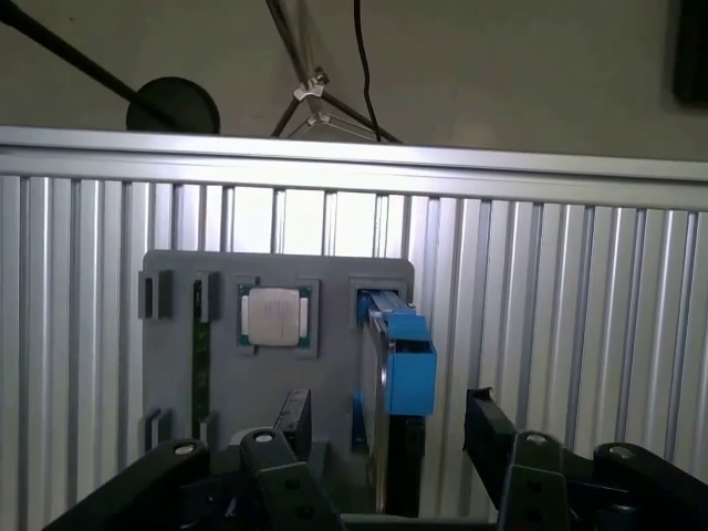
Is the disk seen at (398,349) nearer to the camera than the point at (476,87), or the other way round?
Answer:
the disk seen at (398,349)
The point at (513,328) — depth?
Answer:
33.8 cm
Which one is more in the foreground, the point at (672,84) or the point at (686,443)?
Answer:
the point at (686,443)
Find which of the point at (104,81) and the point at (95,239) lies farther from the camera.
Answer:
the point at (104,81)
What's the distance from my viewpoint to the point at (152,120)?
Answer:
112.7 cm
